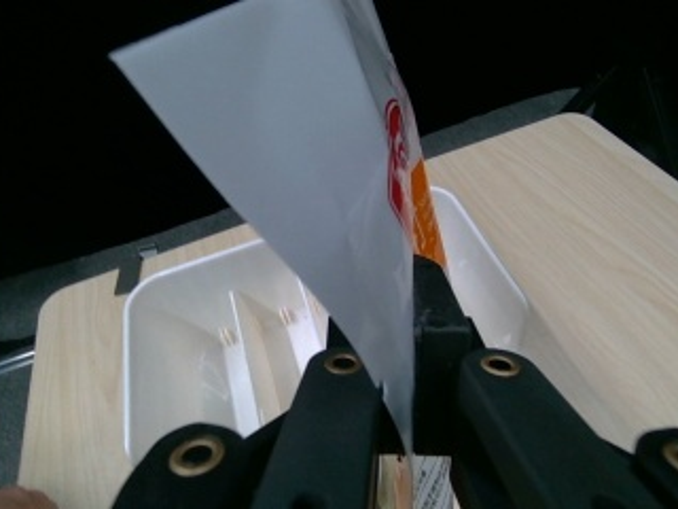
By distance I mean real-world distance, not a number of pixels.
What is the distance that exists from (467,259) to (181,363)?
8.76 inches

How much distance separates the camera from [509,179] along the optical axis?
1.501 feet

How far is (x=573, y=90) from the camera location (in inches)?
54.97

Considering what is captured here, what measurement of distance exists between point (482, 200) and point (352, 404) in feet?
1.350

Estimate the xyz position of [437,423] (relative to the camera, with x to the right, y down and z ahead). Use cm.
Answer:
(1.7, 2.9, 7.8)

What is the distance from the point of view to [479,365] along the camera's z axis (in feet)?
0.231

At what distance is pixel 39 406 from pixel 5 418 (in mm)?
982

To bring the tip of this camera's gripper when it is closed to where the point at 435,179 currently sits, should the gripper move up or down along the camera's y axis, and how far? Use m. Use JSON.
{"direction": "up", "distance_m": 0.084}

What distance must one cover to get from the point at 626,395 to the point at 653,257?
0.131 metres

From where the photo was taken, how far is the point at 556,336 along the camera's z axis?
342 millimetres

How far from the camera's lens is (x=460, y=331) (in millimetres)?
76

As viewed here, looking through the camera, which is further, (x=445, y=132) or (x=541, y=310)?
(x=445, y=132)

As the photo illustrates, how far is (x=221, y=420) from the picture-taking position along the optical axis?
0.336 m

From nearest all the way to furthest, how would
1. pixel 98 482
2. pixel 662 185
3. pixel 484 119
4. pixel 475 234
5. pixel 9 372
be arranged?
pixel 475 234 < pixel 98 482 < pixel 662 185 < pixel 9 372 < pixel 484 119

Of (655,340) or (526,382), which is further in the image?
(655,340)

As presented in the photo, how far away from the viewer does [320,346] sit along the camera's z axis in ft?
1.193

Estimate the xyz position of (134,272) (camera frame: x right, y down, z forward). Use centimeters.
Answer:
(-20.0, 1.8, 45.5)

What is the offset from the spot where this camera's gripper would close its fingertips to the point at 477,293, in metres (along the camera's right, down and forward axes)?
(0.087, 0.021, 0.211)

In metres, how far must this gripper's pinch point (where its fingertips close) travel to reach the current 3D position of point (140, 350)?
0.235

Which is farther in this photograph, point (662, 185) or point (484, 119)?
point (484, 119)

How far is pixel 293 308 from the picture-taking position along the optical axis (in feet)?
1.240

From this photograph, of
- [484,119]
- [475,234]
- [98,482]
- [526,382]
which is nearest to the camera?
[526,382]

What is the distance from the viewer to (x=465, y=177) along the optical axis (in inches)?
18.45

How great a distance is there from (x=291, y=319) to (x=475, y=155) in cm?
26.7

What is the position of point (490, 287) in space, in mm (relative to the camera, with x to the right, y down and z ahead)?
(99, 21, 299)

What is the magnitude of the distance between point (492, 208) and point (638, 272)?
13.3 centimetres

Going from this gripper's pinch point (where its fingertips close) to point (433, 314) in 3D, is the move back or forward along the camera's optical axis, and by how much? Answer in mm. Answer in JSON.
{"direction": "back", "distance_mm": 32}
